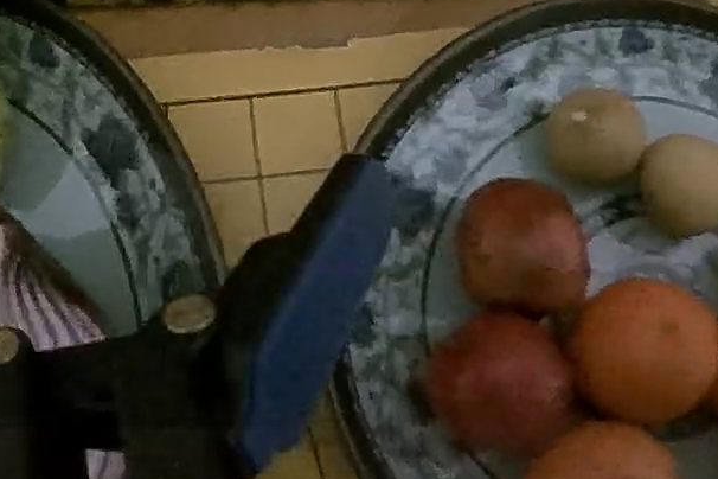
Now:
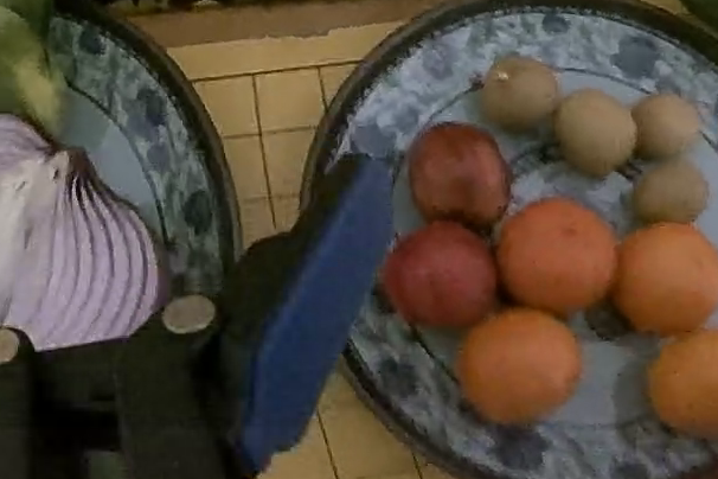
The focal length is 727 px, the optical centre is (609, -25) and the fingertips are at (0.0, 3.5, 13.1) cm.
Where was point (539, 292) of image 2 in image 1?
[626, 401]
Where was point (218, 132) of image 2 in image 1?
[202, 179]
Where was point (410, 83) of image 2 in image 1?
[455, 118]
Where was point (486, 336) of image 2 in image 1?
[557, 454]
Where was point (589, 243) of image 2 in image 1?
[688, 341]
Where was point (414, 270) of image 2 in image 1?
[466, 374]
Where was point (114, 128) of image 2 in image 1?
[72, 168]
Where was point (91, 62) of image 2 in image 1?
[44, 77]
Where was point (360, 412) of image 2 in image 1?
out of view
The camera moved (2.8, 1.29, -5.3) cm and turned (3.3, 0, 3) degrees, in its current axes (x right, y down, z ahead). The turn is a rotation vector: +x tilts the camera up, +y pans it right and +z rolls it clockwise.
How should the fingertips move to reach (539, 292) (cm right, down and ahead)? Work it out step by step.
Same point in image 1: (626, 401)
Lens distortion: too large to triangulate
Depth by eye: about 18.5 cm
Right of the camera: about -1.9 cm
Down from the camera: about 8.7 cm
From the fingertips = (right, down, depth) - fingertips = (-1.9, 8.7, 18.5) - (0.0, 3.5, 13.1) = (-1.9, 5.2, 5.4) cm
Would closing now pinch that exact spot? no
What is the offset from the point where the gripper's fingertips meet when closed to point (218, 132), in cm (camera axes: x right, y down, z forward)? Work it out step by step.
Same point in image 1: (202, 179)
Lens distortion: noticeable, but triangulation still works here
Corrected for the turn = (202, 179) rotated by (-3.3, 0, -3) degrees = (207, 247)
Disparity in y = 247 - 132 = 115 px
Pixels from centre = 247 - (-25) = 272 px
Depth = (focal length * move down - pixels from centre * move ahead) / disparity = (727 * 1.29 - 272 * (-5.3)) / 115 = (937.83 - (-1441.6)) / 115 = 2379.43 / 115 = 20.7 cm
Right of the camera: about -12.7 cm
Down from the camera: about 5.1 cm
From the fingertips = (right, down, depth) - fingertips = (-12.7, 5.1, 20.7) - (0.0, 3.5, 13.1) = (-12.7, 1.6, 7.6) cm
Would closing now pinch that exact spot? no
